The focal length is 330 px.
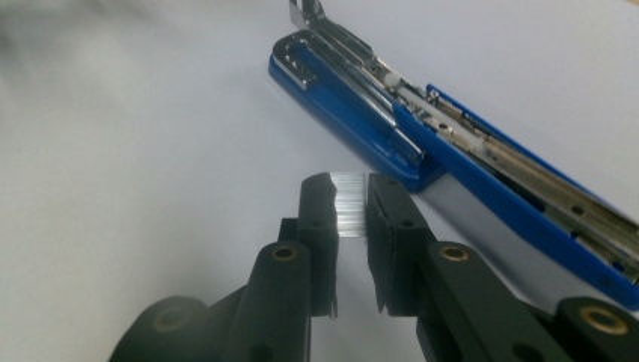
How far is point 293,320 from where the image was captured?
2.04 inches

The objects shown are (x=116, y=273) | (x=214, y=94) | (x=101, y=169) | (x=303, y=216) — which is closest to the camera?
(x=303, y=216)

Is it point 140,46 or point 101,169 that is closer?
point 101,169

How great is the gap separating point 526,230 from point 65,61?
30.5 cm

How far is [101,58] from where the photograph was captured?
0.775 ft

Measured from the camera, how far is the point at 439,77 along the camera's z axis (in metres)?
0.206

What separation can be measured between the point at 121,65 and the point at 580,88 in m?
0.300

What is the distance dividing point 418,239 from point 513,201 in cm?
7.0

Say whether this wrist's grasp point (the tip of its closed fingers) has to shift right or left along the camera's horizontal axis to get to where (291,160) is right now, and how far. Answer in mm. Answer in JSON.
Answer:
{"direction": "left", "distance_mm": 23}

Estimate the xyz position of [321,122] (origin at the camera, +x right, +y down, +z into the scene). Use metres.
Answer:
(0.002, -0.033, 0.189)

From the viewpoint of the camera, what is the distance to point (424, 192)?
0.161 metres

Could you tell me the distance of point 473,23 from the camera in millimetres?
237

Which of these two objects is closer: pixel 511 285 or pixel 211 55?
pixel 511 285

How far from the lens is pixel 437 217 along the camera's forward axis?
0.153 m

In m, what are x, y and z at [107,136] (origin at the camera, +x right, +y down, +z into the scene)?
(-0.125, -0.026, 0.193)

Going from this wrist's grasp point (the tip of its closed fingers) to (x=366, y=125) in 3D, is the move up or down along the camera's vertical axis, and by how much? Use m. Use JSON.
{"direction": "up", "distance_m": 0.035}

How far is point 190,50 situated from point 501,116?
211mm

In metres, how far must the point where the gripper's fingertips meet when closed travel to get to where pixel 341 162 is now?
0.063

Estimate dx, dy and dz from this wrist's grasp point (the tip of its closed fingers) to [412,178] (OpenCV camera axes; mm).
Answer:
(35, -7, 42)

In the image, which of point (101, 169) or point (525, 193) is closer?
point (525, 193)

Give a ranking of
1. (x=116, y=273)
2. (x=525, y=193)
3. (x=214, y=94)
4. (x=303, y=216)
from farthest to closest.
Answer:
(x=214, y=94)
(x=116, y=273)
(x=525, y=193)
(x=303, y=216)

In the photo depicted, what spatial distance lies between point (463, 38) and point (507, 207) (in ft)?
0.501

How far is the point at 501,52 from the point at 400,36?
0.222 feet

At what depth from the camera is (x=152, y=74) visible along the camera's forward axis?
0.222 metres

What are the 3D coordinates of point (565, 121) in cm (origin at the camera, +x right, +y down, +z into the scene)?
(13.8, -3.3, 18.1)

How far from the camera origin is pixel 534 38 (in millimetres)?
224

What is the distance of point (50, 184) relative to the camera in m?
0.175
